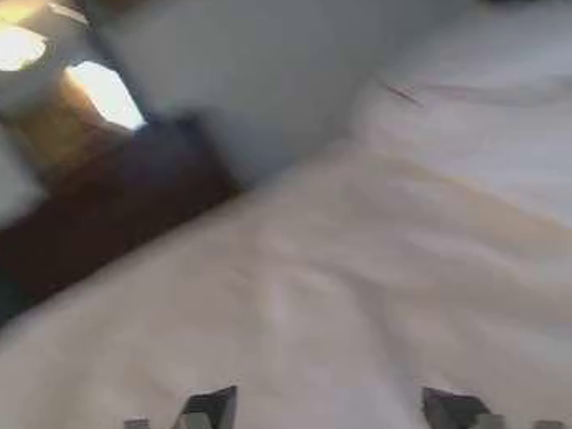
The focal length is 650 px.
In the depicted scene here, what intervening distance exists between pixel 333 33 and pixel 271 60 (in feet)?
1.077

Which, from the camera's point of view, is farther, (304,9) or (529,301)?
(304,9)

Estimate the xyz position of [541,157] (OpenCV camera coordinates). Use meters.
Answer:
(0.230, -0.051, 0.580)

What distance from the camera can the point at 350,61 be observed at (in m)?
3.213

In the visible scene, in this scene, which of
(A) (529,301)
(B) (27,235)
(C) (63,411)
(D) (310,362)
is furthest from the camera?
(B) (27,235)

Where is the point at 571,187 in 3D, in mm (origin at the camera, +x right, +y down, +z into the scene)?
(236, -22, 531)

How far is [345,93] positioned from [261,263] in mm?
2429

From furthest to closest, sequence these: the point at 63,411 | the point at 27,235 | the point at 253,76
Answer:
the point at 253,76 > the point at 27,235 > the point at 63,411

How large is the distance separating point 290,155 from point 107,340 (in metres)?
2.369

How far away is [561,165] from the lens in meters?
0.546

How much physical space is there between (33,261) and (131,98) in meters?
0.900

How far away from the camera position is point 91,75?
3.132 meters

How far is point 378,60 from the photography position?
321.8 centimetres

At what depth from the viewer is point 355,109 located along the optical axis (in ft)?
10.703

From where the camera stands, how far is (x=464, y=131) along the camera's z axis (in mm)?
780

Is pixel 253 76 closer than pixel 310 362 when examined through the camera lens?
No

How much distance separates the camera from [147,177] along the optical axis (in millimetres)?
2841

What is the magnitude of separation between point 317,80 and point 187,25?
67.1cm

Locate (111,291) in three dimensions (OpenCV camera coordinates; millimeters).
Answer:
(-354, 156, 1306)

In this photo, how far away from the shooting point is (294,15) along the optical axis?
10.354 feet

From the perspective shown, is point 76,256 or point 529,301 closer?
point 529,301

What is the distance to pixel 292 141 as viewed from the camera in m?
3.274

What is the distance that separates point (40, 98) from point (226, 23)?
37.60 inches
